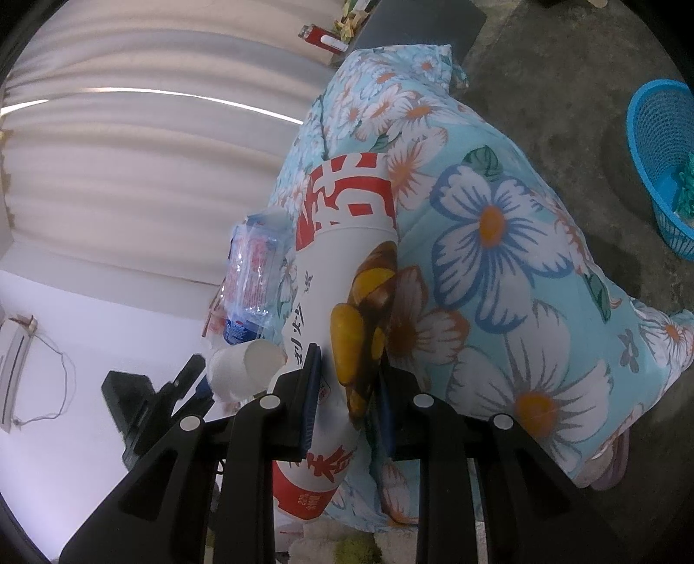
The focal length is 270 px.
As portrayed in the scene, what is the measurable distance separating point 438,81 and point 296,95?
2.595 ft

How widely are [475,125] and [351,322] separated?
0.441 feet

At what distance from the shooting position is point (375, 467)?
0.395 feet

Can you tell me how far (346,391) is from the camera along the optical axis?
9.3cm

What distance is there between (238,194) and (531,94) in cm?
130.5

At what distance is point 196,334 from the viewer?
1379mm

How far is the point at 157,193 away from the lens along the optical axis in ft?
3.475

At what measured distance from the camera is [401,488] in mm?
104

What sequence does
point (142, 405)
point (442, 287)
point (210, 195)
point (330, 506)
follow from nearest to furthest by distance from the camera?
point (442, 287)
point (330, 506)
point (142, 405)
point (210, 195)

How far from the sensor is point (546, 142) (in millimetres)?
448

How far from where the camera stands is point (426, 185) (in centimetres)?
13.1

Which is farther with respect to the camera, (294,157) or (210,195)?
(210,195)

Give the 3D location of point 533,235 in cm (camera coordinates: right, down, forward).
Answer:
(7.1, -1.9, 8.1)

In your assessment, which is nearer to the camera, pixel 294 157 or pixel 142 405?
pixel 142 405

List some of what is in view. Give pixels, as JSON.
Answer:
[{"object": "cup", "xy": [243, 369]}, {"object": "blue basket", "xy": [663, 160]}]

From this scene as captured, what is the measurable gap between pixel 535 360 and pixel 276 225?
322 millimetres

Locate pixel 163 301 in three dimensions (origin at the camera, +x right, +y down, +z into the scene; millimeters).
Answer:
(-1024, 83, 1265)

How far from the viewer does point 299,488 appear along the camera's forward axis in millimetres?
100
